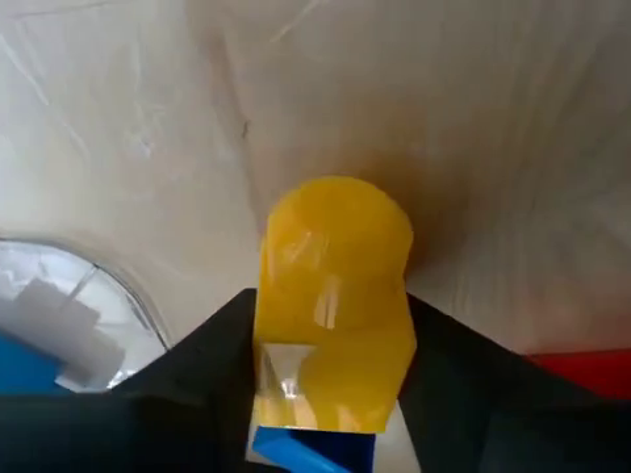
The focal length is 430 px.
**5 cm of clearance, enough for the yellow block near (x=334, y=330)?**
Yes

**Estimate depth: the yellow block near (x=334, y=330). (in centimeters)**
8 cm

